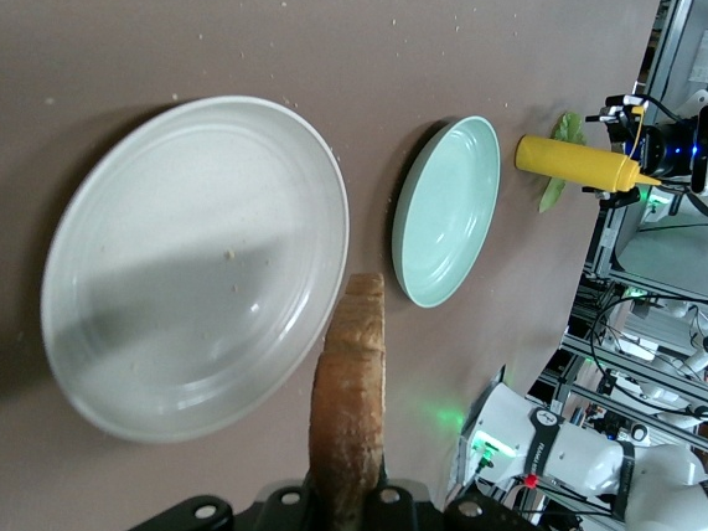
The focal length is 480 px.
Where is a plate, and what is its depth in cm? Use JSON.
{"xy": [196, 259], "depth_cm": 26.5}
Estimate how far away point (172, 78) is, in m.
0.233
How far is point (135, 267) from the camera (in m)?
0.234
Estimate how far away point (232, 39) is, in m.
0.253
